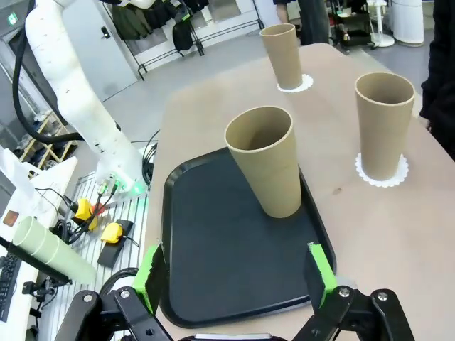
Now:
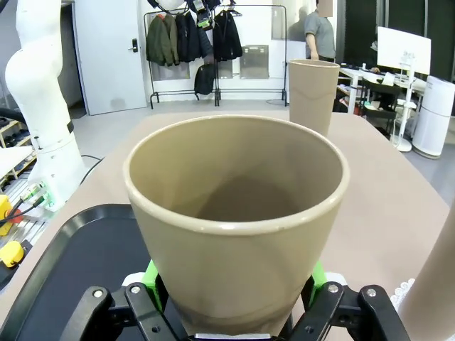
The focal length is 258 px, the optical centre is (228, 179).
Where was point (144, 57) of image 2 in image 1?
[118, 38]
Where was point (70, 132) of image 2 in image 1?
[120, 130]
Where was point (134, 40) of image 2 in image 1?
[103, 28]
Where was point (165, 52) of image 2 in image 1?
[136, 27]
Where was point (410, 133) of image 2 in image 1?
[390, 28]
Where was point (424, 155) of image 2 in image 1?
[407, 45]
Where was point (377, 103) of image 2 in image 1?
[349, 9]
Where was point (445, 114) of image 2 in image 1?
[414, 4]
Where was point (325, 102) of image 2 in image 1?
[292, 53]
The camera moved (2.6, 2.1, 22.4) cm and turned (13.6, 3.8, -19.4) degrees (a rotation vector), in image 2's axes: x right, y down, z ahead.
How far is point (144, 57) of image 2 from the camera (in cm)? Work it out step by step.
Match in image 1: (118, 38)
Lens distortion: too large to triangulate
Depth ~ 340.2 cm
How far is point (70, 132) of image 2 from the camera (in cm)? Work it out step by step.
Match in image 1: (120, 130)
Lens distortion: too large to triangulate
Depth ~ 52.6 cm
